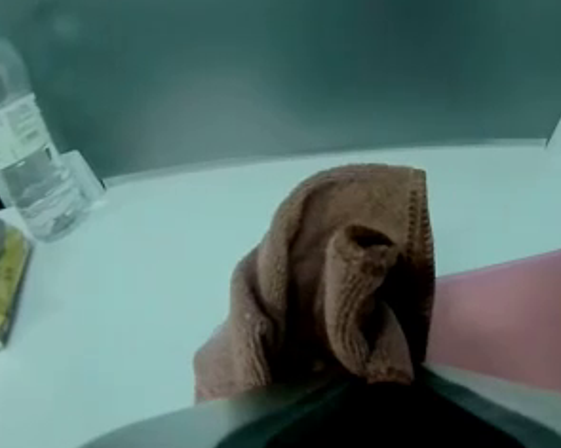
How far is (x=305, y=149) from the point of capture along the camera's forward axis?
298mm

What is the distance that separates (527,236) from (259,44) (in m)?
0.275

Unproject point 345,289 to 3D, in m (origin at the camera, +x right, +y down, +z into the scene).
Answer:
(0.021, 0.022, 0.094)

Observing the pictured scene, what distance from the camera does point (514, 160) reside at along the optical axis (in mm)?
244

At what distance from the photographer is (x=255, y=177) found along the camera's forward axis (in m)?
0.295

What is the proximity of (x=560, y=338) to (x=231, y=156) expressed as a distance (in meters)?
0.320

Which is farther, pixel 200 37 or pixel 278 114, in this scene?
pixel 278 114

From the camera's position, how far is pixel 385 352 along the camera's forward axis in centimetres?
8.6

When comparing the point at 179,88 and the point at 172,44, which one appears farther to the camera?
the point at 179,88

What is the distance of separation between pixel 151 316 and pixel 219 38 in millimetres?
220

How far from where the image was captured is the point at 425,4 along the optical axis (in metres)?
0.192

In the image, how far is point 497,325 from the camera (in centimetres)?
12.2

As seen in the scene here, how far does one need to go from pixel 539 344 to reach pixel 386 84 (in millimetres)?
250

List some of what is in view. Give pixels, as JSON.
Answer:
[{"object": "clear water bottle", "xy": [10, 137]}, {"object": "cloth", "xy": [343, 268]}]

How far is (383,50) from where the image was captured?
0.224 metres

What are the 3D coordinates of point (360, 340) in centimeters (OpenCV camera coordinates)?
(2.5, 3.9, 8.9)

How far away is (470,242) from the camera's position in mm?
174
